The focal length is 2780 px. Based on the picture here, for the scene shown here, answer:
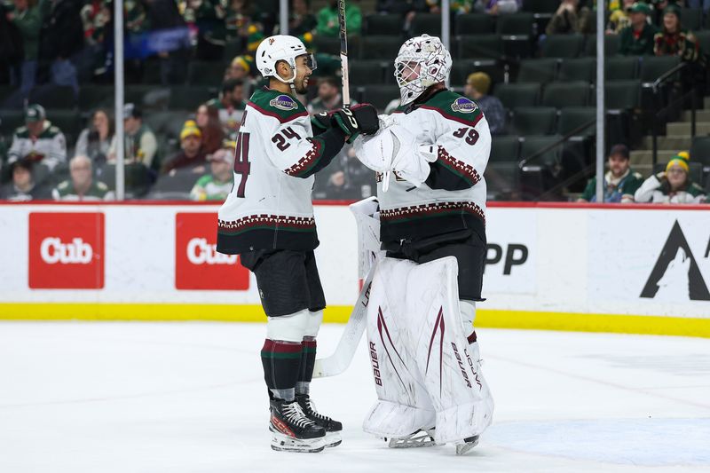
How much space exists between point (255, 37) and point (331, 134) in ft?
42.8

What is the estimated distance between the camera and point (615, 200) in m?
17.3

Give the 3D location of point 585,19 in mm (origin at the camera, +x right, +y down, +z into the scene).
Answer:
(1610, -1520, 19437)

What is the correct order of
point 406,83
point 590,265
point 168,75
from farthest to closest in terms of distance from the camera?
point 168,75 → point 590,265 → point 406,83

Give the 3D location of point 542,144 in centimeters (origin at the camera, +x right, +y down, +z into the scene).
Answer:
(124, -61, 1841)

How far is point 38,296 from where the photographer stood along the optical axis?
744 inches

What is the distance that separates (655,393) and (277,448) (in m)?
3.19

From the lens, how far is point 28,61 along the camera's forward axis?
2167cm

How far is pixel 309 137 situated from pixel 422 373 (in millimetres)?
860

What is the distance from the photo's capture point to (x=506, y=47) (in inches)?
818

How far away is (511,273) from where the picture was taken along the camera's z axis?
17578mm

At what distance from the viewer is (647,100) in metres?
18.5

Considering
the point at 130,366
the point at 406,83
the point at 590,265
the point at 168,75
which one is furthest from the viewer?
the point at 168,75

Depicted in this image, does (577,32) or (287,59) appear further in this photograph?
(577,32)

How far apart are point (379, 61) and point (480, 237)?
38.5 feet

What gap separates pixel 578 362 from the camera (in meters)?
14.3

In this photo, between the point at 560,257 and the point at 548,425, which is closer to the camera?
the point at 548,425

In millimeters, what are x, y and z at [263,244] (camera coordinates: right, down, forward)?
(-307, 27, 9297)

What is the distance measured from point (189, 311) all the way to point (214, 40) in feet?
12.7

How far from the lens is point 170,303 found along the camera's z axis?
18.8 meters

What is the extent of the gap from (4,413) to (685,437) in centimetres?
284

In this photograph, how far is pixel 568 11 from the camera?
65.6 ft

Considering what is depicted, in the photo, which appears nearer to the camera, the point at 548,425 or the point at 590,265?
the point at 548,425
